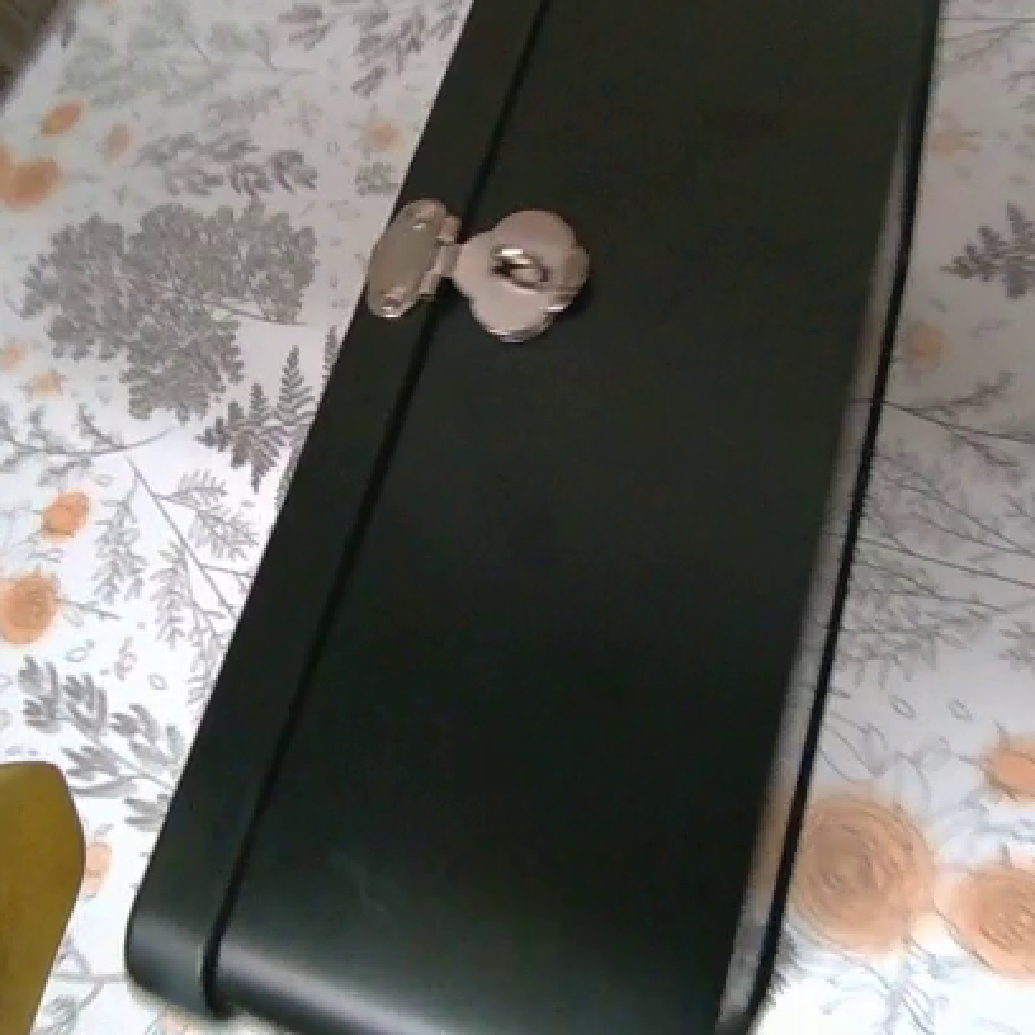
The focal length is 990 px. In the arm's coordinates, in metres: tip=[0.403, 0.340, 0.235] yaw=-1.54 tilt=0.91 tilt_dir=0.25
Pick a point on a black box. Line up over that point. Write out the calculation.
Black box: at (506, 719)
Spot straight below the gripper: (659, 826)
Gap right in the image ≈ -0.021 m
Gap up in the image ≈ 0.015 m
Image right, in the arm's axes = (cos(yaw), sin(yaw)) = (cos(-1.54), sin(-1.54)) = (0.031, -1.000)
Image up, in the arm's axes = (-sin(yaw), cos(yaw)) = (1.000, 0.031)
Move = gap right * image right + gap up * image up = -0.021 * (0.031, -1.000) + 0.015 * (1.000, 0.031) = (0.014, 0.021) m
Goal = tip + move = (0.403, 0.340) + (0.014, 0.021) = (0.417, 0.361) m
Distance to move = sqrt(0.014^2 + 0.021^2) = 0.025 m
Lined up already (within 0.02 m)? 0.025 >= 0.02, so no
